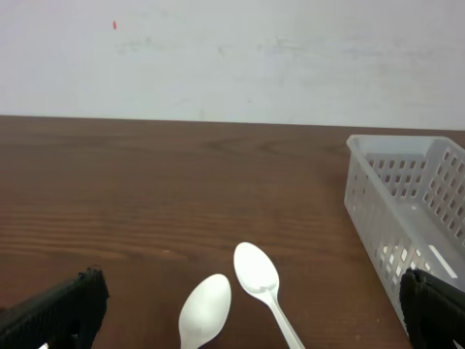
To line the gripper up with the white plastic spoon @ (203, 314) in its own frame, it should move 37 mm left and 140 mm down.
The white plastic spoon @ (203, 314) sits 180 mm from the gripper's fingertips.
